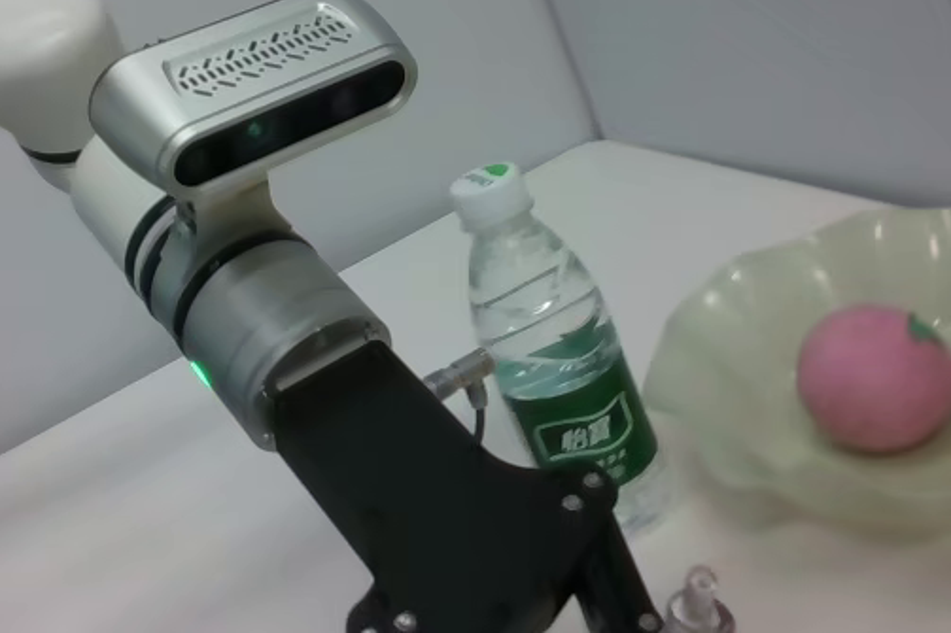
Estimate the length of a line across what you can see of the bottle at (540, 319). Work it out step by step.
True size ≈ 17.7 cm
Edge pixels: (479, 169), (627, 531)
Apparent size = √((627 − 479)² + (531 − 169)²) = 391 px
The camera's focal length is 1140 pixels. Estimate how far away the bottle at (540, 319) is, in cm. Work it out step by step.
Distance = focal length × true size ÷ apparent size = 1140 × 17.7 ÷ 391 = 51.6 cm
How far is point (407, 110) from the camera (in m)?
0.950
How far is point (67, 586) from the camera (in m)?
0.663
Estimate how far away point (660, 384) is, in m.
0.518
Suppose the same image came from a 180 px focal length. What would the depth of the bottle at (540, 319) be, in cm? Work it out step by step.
Distance = focal length × true size ÷ apparent size = 180 × 17.7 ÷ 391 = 8.1 cm
